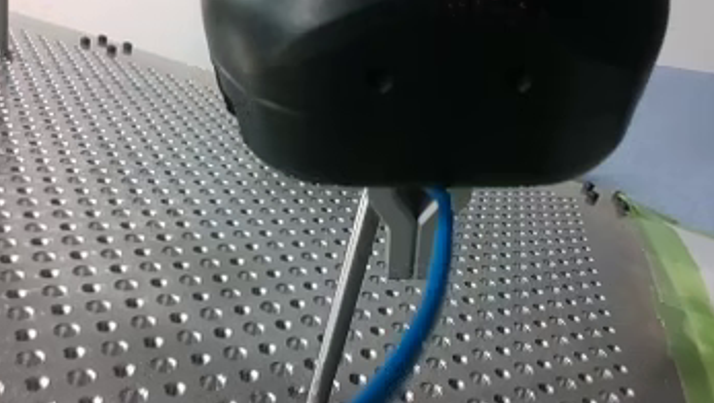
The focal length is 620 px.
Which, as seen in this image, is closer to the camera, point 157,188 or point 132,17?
point 157,188

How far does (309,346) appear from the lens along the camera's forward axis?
0.265 meters

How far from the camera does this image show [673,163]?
2.460 ft

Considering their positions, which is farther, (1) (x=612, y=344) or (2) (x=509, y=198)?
(2) (x=509, y=198)

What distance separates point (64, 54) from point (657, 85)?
2.679ft

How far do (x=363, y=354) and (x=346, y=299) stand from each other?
3.13 inches

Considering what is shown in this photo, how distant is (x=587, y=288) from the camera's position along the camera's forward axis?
390mm

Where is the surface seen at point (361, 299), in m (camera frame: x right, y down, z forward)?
(0.002, 0.049, 0.314)

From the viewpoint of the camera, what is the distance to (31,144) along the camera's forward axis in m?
0.391

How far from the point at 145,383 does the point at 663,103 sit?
34.37 inches

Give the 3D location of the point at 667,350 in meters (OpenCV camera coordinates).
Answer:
(0.171, 0.082, 0.340)

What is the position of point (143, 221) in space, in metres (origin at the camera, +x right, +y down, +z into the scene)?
(-0.113, 0.011, 0.334)

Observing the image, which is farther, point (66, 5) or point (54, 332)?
point (66, 5)

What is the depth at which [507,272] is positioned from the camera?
38.6cm

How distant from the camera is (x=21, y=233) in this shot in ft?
0.965

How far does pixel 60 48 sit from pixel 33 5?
2.199 feet

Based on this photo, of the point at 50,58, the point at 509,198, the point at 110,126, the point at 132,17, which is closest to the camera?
the point at 110,126

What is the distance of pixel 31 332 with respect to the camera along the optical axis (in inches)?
9.21

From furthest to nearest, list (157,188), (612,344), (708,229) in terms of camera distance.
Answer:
(708,229), (157,188), (612,344)

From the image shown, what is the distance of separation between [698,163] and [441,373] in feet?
2.047

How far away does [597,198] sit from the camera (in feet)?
1.927

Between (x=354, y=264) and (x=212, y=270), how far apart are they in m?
0.127

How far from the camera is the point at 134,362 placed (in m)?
0.231
